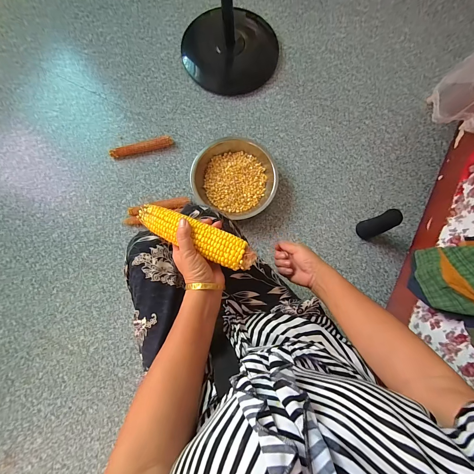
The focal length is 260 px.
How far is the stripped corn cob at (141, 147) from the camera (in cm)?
93.1
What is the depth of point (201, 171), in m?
0.853
